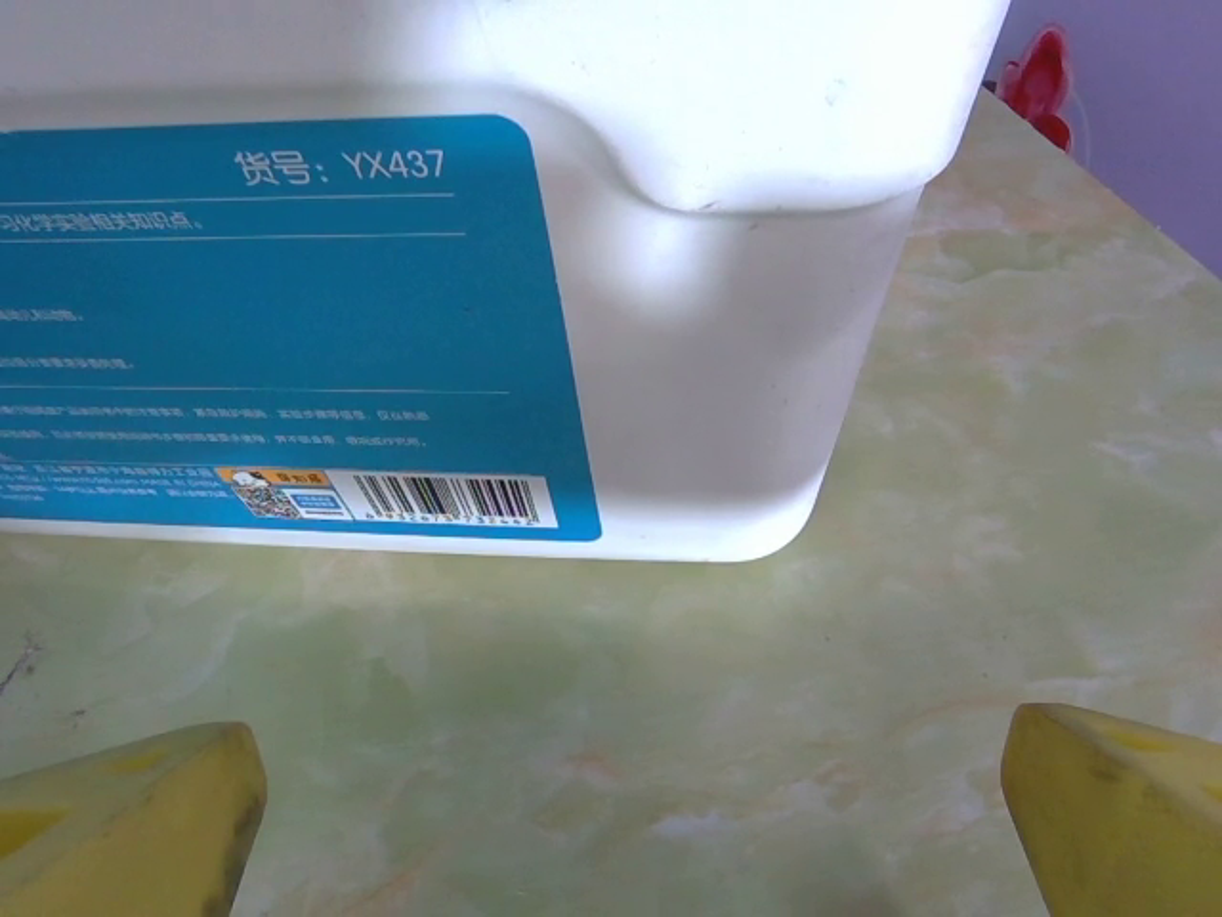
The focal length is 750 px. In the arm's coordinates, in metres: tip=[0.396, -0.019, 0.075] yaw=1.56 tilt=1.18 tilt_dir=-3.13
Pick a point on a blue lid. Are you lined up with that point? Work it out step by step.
Blue lid: at (480, 268)
Spot straight below the gripper: (656, 882)
Offset right in the image: about -0.018 m
Offset up in the image: about 0.059 m
Image right, in the arm's axes = (cos(yaw), sin(yaw)) = (cos(1.56), sin(1.56)) = (0.011, 1.000)
Image up, in the arm's axes = (-sin(yaw), cos(yaw)) = (-1.000, 0.011)
Move = offset right * image right + offset up * image up = -0.018 * (0.011, 1.000) + 0.059 * (-1.000, 0.011) = (-0.059, -0.017) m
Target = tip + move = (0.396, -0.019) + (-0.059, -0.017) = (0.337, -0.036) m
Length of the move = sqrt((-0.059)^2 + (-0.017)^2) = 0.061 m
Lined up (within 0.02 m)? 0.061 >= 0.02, so no
